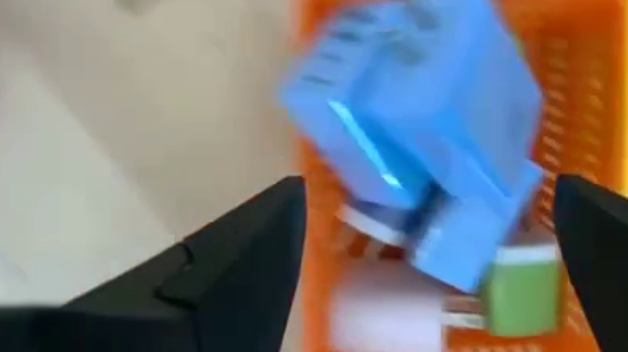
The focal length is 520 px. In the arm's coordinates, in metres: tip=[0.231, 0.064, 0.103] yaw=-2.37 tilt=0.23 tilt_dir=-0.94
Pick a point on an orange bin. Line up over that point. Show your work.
Orange bin: pixel (565, 18)
Spot straight below the gripper: (418, 155)
Error right in the image ≈ 0.059 m
Error up in the image ≈ 0.043 m
Image right, in the arm's axes = (cos(yaw), sin(yaw)) = (cos(-2.37), sin(-2.37)) = (-0.717, -0.697)
Image up, in the arm's axes = (-sin(yaw), cos(yaw)) = (0.697, -0.717)
Move = error right × image right + error up × image up = 0.059 × (-0.717, -0.697) + 0.043 × (0.697, -0.717) = (-0.012, -0.072) m
New position = tip + move = (0.231, 0.064) + (-0.012, -0.072) = (0.219, -0.008) m
Distance to move = √((-0.012)² + (-0.072)²) = 0.073 m
Lined up before moving (within 0.02 m)? 0.073 ≥ 0.02, so no
